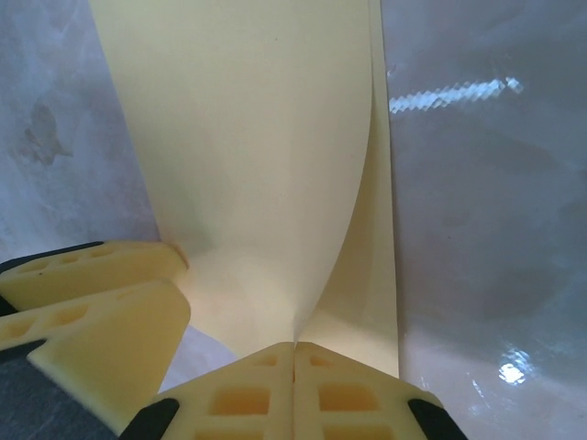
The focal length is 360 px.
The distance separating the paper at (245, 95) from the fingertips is 3 in.
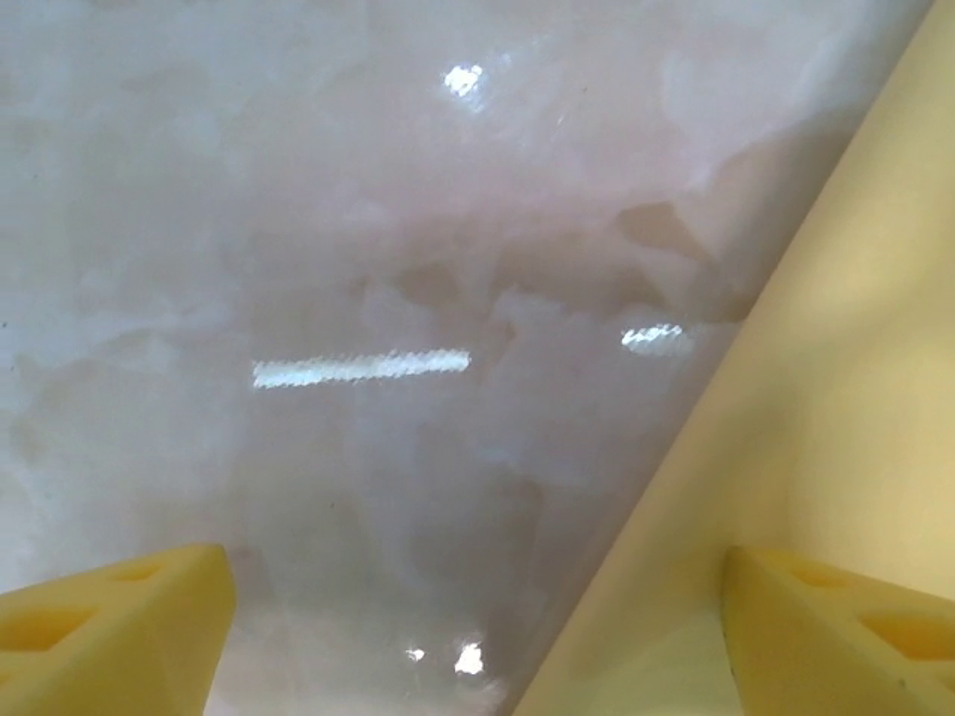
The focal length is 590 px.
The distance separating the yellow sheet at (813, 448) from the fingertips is 2 in.
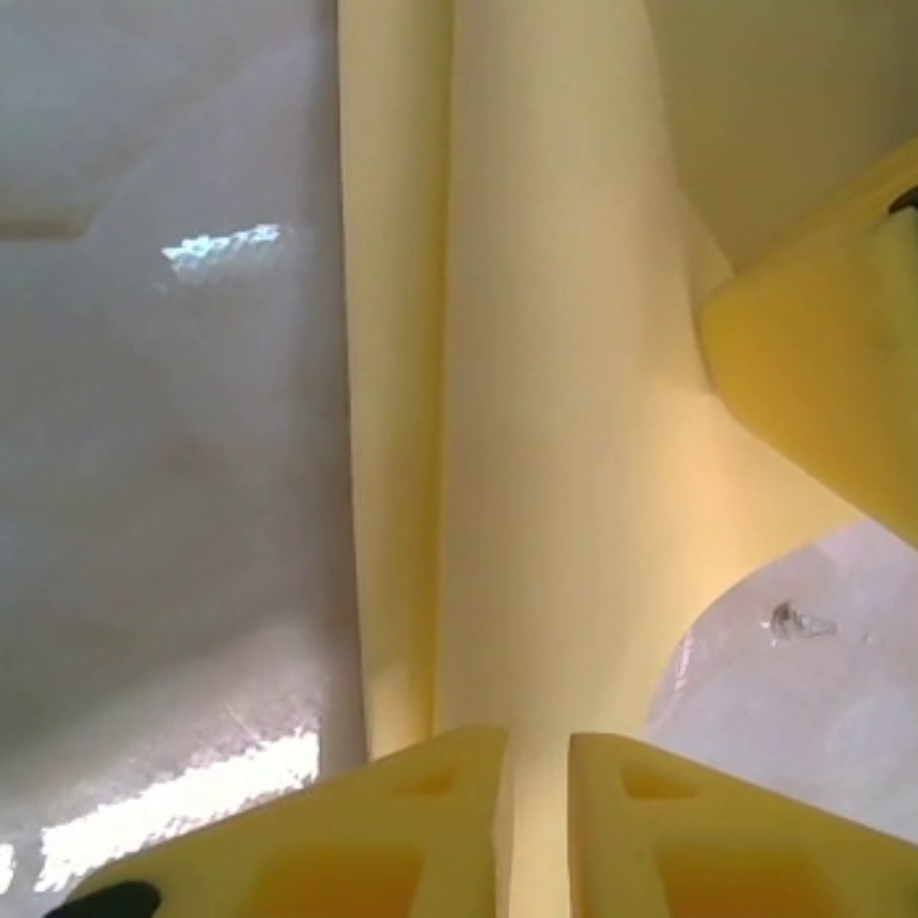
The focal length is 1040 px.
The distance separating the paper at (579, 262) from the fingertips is 2 in.
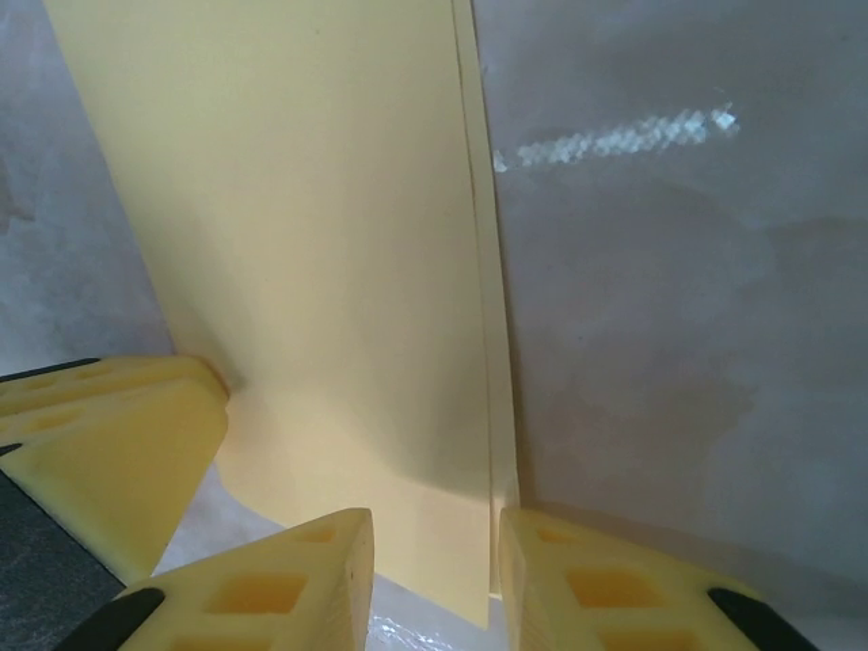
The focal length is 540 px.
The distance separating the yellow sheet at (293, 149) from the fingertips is 3 in.
